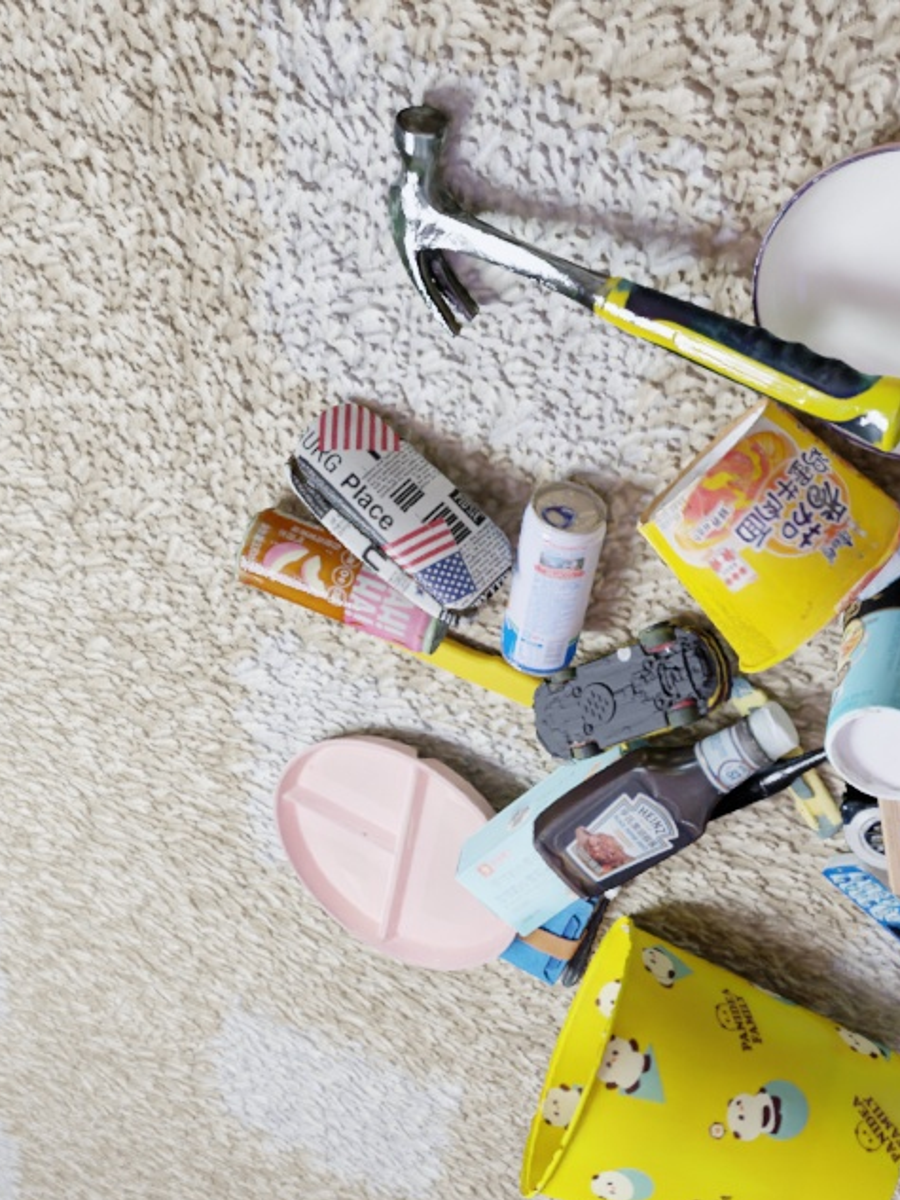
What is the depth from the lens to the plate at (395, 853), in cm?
139.7
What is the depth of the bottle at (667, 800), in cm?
120.2
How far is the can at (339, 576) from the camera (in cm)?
120.2
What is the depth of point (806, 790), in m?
1.22
